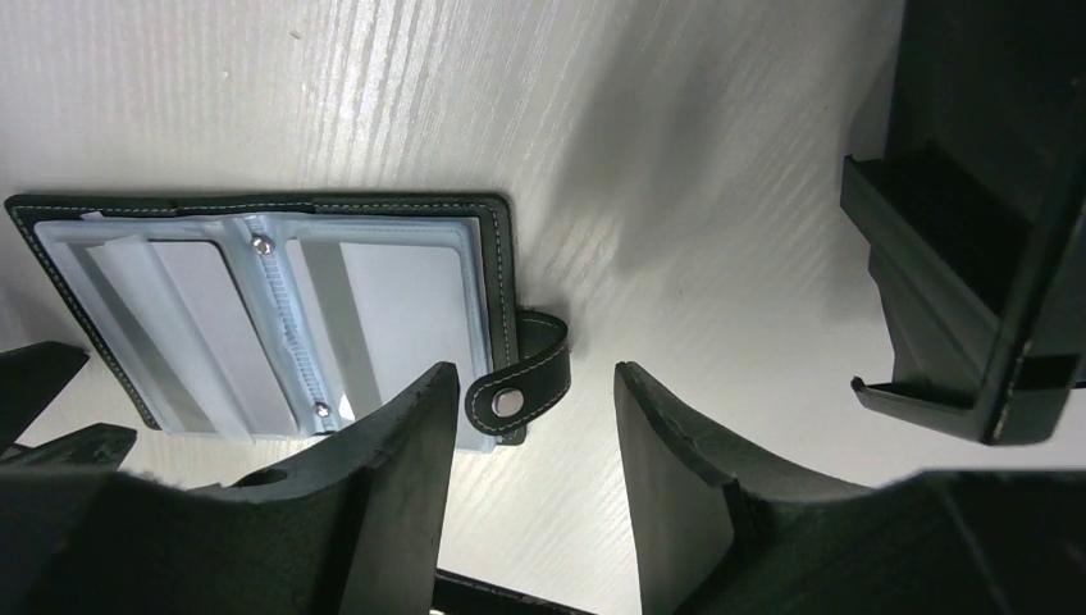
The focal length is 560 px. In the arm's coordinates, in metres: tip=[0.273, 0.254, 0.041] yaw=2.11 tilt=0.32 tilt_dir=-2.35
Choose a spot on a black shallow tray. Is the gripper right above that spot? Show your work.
Black shallow tray: pixel (973, 256)
Where the gripper would land: (544, 301)
Offset right in the picture: about 0.080 m
Offset up in the picture: about 0.051 m
Picture right, in the arm's axes = (cos(yaw), sin(yaw)) = (cos(2.11), sin(2.11)) = (-0.513, 0.858)
Picture up, in the arm's axes = (-sin(yaw), cos(yaw)) = (-0.858, -0.513)
Move = offset right * picture right + offset up * picture up = 0.080 * (-0.513, 0.858) + 0.051 * (-0.858, -0.513) = (-0.085, 0.042) m
Goal = tip + move = (0.273, 0.254) + (-0.085, 0.042) = (0.188, 0.296) m
Distance to move = sqrt((-0.085)^2 + 0.042^2) = 0.095 m
Lined up (within 0.02 m)? 0.095 >= 0.02, so no
